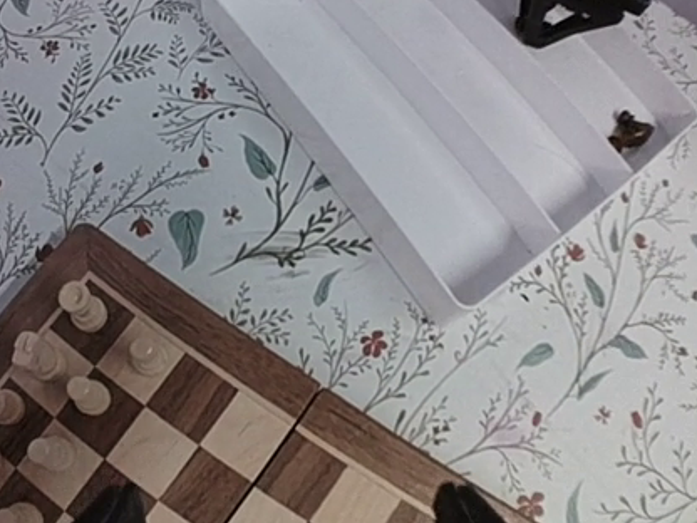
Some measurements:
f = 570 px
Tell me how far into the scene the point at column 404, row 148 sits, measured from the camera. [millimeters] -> Maybe 339 mm.
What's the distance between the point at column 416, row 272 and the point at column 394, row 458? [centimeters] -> Best guess: 9.2 cm.
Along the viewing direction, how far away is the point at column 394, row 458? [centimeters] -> Approximately 24.9 cm.
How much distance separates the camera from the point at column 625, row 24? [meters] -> Looks like 0.436 m.
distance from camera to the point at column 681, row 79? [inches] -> Around 16.7 in.
